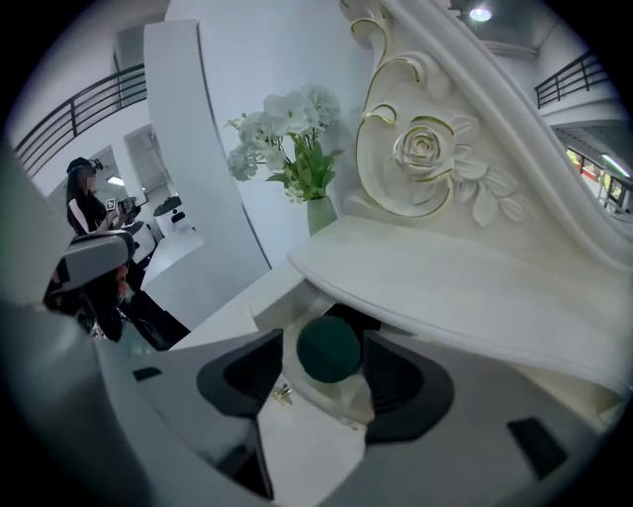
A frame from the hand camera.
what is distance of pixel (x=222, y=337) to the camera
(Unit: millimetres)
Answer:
about 202 millimetres
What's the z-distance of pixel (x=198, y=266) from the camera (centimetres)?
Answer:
about 59.6 centimetres
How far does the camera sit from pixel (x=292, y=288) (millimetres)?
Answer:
about 176 millimetres
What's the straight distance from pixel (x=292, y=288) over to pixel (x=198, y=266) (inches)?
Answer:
about 26.7 inches
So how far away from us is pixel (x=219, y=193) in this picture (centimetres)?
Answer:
about 56.9 centimetres
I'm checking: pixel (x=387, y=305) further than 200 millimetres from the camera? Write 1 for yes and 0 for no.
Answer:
0
